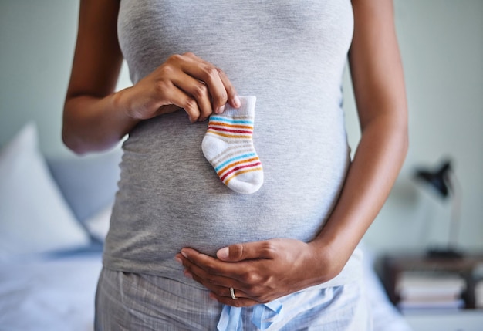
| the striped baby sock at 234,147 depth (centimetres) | 79 |
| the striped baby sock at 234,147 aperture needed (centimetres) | 6 |
